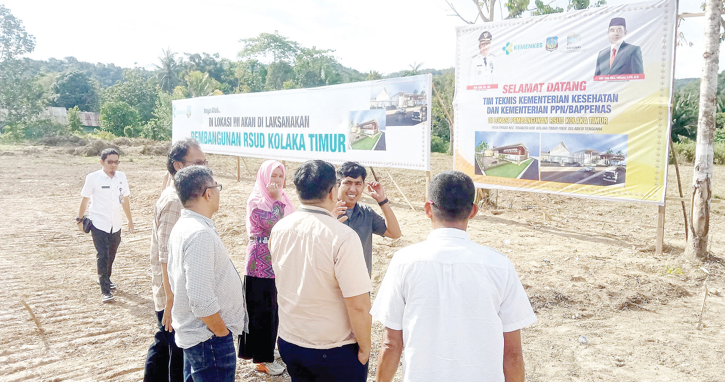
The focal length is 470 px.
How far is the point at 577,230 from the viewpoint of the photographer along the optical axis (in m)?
8.17

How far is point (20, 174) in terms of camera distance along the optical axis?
16.3m

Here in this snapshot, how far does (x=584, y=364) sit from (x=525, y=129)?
465 cm

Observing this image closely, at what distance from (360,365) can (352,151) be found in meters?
8.03

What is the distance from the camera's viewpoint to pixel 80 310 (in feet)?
16.1

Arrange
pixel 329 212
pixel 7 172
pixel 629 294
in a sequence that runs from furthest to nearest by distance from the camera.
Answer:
pixel 7 172 → pixel 629 294 → pixel 329 212

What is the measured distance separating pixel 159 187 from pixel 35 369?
1073 cm

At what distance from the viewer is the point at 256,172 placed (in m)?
17.0

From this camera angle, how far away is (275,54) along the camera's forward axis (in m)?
52.4

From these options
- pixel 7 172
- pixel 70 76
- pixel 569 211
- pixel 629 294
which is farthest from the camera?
pixel 70 76

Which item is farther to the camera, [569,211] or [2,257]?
[569,211]

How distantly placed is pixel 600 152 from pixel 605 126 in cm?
38

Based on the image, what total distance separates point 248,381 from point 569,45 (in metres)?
6.46

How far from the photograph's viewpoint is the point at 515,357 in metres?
1.70

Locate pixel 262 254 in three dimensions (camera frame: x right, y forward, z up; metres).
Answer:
(-0.67, 3.15, -0.42)

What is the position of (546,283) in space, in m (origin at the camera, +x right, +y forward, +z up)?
(2.13, 5.48, -1.07)

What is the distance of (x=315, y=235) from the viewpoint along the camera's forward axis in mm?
2137

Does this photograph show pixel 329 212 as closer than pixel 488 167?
Yes

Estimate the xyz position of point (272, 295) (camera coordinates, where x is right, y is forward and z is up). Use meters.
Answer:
(-0.61, 3.20, -0.70)

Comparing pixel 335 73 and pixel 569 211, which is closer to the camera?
pixel 569 211

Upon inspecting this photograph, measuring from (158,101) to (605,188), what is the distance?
36437mm

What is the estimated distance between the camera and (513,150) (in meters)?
7.82

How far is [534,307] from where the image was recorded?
4895 mm
